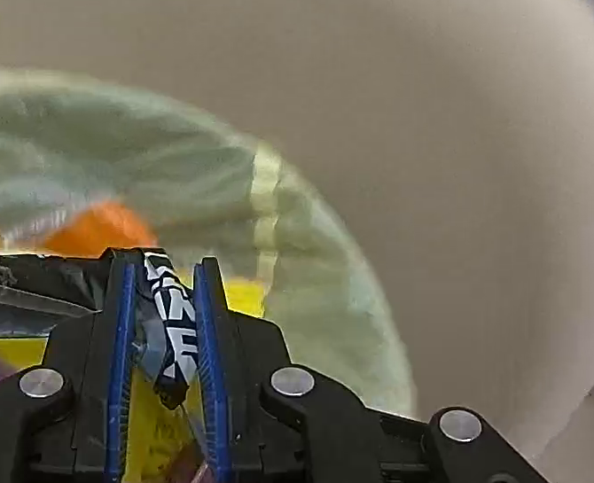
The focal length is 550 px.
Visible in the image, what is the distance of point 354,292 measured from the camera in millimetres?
153

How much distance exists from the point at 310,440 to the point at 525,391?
13.0 centimetres

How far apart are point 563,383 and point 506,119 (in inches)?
3.78

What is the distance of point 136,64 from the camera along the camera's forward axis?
0.561 feet

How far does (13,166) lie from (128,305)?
0.388ft

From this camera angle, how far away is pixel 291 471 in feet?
0.240

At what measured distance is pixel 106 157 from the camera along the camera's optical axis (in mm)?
187

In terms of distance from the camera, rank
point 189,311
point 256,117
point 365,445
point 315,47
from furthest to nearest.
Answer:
point 256,117 → point 315,47 → point 189,311 → point 365,445

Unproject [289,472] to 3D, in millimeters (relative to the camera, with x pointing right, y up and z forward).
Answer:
(1, -33, 73)

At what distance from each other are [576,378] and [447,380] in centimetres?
4.8

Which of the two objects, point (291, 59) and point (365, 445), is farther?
point (291, 59)

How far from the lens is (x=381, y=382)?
0.138 meters

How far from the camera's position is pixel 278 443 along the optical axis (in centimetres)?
7.7

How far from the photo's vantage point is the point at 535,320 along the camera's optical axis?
0.159 m

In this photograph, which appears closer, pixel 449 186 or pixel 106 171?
pixel 449 186

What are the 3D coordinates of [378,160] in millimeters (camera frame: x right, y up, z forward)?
(24, 23, 158)

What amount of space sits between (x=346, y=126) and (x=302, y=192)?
0.025 metres

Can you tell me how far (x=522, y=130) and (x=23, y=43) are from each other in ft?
0.549

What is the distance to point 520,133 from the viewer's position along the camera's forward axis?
136 millimetres

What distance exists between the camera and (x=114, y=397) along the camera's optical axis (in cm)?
7.8

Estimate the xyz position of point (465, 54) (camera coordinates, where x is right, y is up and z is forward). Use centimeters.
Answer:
(4.6, 4.6, 13.3)

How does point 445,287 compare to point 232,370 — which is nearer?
point 232,370

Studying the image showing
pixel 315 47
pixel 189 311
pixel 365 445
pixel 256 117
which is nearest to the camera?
pixel 365 445
